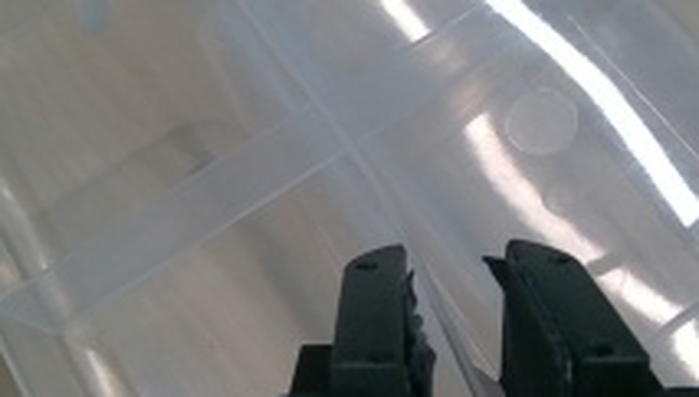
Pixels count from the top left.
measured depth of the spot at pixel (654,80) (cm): 32
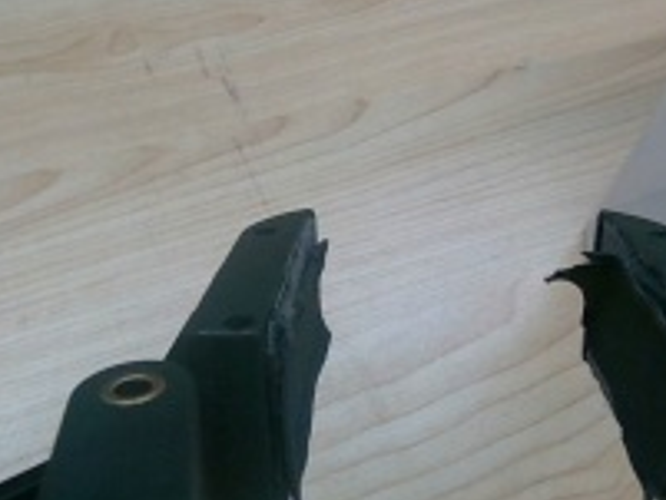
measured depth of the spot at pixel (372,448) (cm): 21
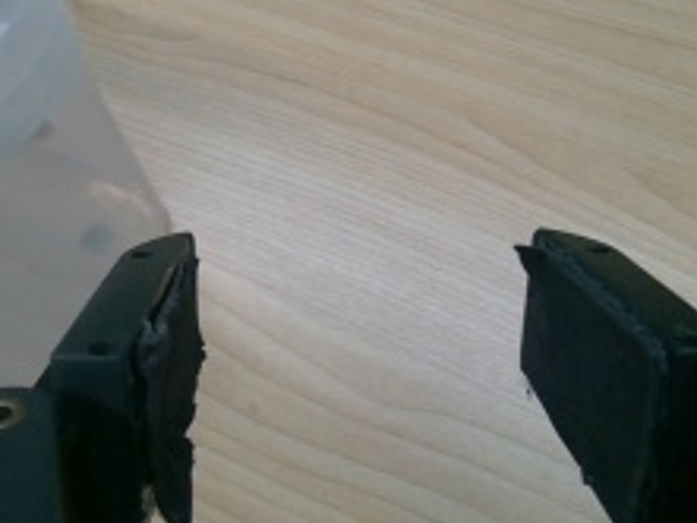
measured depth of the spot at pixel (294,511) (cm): 20
